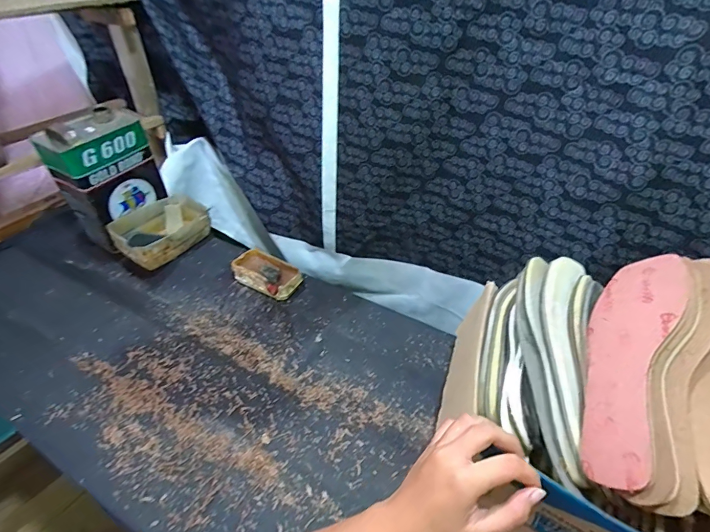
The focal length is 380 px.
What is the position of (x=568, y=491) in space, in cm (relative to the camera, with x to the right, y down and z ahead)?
(19.0, 20.1, 34.0)

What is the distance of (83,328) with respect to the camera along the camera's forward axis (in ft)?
2.23

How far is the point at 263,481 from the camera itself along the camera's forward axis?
0.49 metres

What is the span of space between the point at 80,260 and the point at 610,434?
1010 mm

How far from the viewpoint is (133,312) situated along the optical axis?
28.28 inches

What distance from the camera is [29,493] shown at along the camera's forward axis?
109.8 centimetres

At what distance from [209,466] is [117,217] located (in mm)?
574

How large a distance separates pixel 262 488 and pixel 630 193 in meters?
0.67

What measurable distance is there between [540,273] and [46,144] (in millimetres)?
916

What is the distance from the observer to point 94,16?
0.94 metres

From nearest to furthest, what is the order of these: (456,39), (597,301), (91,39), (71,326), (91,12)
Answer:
1. (597,301)
2. (456,39)
3. (71,326)
4. (91,12)
5. (91,39)

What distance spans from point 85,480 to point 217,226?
0.73 meters

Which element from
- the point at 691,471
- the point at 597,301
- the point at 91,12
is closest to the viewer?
the point at 691,471

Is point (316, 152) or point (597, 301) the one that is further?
point (316, 152)

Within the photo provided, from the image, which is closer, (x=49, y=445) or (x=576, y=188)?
(x=49, y=445)

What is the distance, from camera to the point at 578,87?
0.56 m

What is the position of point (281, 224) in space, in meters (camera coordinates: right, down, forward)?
(-0.187, -0.105, 0.967)

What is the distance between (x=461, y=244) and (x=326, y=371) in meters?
0.39

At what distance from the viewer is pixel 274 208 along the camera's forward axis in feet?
3.12

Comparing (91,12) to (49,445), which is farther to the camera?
(91,12)

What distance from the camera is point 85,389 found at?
0.59m

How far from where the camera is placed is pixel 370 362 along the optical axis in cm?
64.8

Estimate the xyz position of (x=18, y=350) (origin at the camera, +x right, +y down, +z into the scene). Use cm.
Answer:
(-58.5, 14.7, 66.6)
